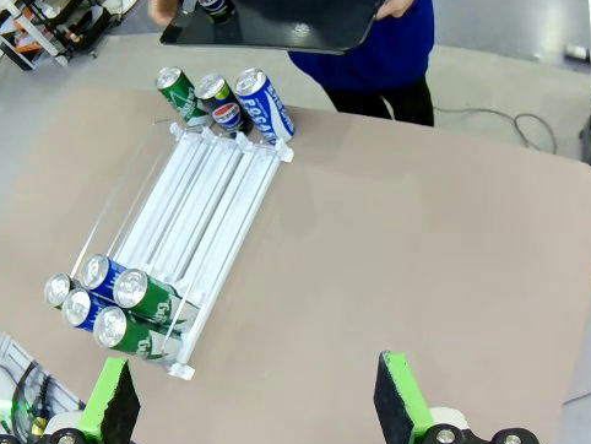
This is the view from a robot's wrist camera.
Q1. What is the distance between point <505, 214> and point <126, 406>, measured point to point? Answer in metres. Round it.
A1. 0.55 m.

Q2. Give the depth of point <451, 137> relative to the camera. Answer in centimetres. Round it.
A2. 62 cm.

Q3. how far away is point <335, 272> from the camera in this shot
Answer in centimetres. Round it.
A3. 60 cm.

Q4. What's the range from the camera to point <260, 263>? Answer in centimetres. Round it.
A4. 64 cm.

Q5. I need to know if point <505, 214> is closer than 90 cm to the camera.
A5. Yep.

